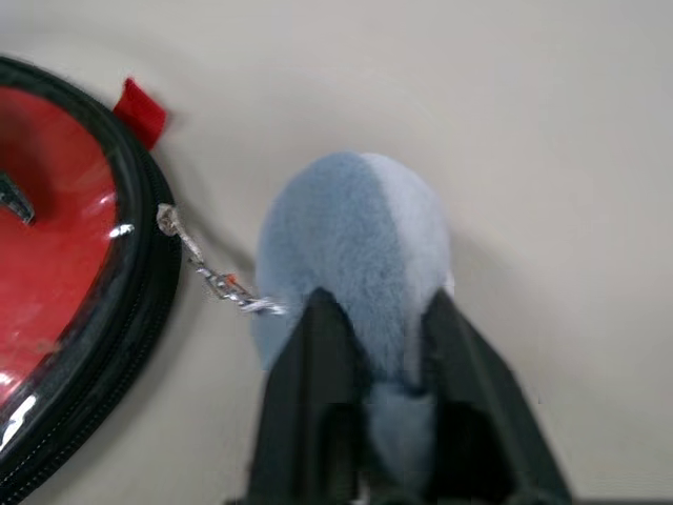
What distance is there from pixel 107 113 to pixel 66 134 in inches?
0.65

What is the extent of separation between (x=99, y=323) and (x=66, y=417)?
1.04 inches

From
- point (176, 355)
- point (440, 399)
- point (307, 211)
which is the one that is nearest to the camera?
point (440, 399)

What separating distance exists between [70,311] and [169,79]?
109mm

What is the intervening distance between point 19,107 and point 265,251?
0.12 metres

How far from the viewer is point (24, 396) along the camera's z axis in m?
0.11

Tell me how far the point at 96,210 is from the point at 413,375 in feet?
0.40

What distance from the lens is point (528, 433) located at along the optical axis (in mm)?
59

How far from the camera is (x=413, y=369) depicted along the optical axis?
6.9cm

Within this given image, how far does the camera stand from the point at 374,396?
0.07m

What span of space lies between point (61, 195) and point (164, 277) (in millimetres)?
50

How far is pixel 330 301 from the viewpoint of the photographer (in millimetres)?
81

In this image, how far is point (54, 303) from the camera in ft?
0.41

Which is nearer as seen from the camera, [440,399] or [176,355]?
[440,399]

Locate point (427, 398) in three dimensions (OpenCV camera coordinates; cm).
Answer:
(1.5, 2.3, 6.6)

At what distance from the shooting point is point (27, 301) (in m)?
0.13

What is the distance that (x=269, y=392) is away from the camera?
6.3 cm

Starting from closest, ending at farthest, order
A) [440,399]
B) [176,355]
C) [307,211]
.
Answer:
[440,399] → [307,211] → [176,355]

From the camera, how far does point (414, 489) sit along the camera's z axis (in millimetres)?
63

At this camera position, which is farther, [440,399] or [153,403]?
[153,403]

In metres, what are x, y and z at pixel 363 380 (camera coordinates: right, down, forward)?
(0.005, 0.022, 0.070)

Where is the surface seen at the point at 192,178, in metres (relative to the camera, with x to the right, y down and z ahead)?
(-0.053, -0.028, 0.158)
